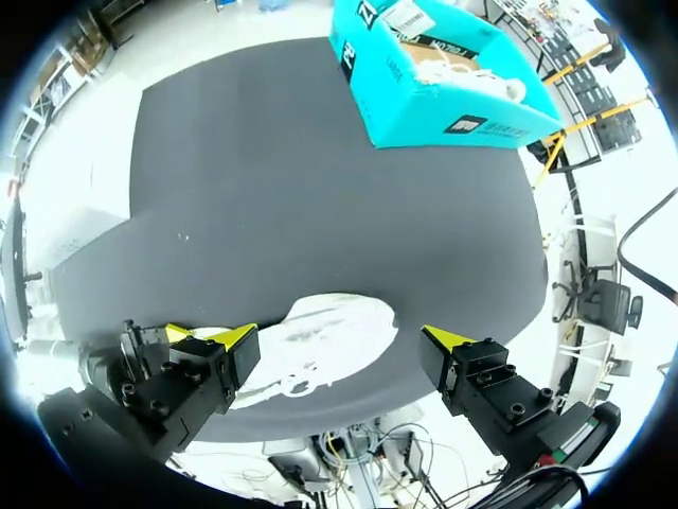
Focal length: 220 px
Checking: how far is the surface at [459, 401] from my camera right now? 61 mm
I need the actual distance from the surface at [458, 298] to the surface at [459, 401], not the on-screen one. 297 mm
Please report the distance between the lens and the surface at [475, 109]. 202 mm
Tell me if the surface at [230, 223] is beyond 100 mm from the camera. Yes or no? yes
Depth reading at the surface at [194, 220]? 257 mm
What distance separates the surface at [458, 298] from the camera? 321 mm
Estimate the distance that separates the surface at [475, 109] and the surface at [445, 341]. 274 mm
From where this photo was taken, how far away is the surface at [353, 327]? 231 mm
